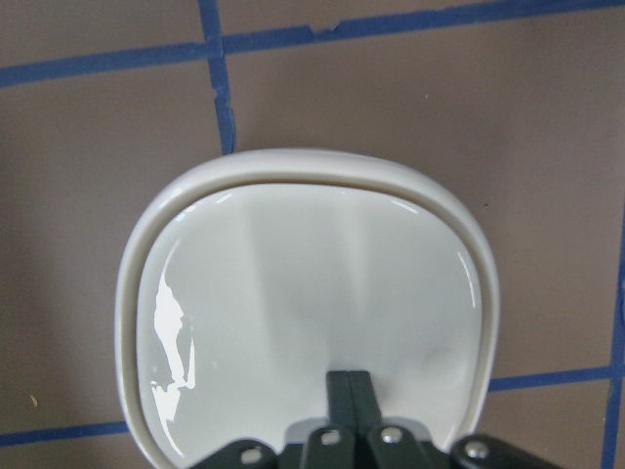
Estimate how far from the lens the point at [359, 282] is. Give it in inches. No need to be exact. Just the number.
7
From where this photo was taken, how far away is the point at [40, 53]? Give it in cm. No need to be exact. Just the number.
25
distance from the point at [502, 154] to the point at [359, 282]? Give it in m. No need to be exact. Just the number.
0.15
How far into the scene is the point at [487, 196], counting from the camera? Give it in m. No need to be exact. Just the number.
0.28
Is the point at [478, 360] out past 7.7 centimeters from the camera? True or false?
True
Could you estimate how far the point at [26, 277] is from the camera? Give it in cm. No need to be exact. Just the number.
29
